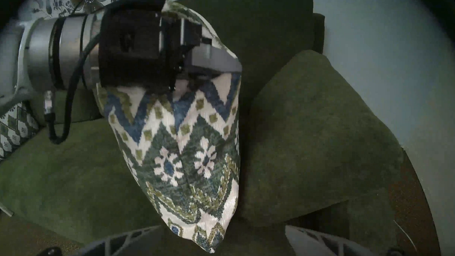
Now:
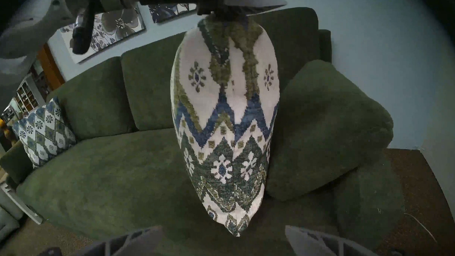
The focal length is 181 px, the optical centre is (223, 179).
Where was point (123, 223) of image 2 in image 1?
[83, 235]
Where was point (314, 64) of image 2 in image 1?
[307, 57]
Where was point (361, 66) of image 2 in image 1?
[353, 57]
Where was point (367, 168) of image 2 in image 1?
[359, 200]
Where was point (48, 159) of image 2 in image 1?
[12, 150]
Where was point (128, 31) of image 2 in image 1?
[97, 5]
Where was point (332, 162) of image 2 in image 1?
[321, 198]
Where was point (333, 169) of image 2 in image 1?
[321, 203]
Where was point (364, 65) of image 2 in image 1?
[356, 57]
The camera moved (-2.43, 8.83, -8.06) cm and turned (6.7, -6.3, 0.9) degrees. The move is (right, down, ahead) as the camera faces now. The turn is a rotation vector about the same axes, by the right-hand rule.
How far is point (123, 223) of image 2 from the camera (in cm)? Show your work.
Same point in image 1: (83, 235)
Lens distortion: too large to triangulate
Estimated depth ≈ 60.6 cm
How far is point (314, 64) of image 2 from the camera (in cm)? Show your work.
Same point in image 1: (307, 57)
Lens distortion: too large to triangulate
Estimated depth ≈ 52.7 cm
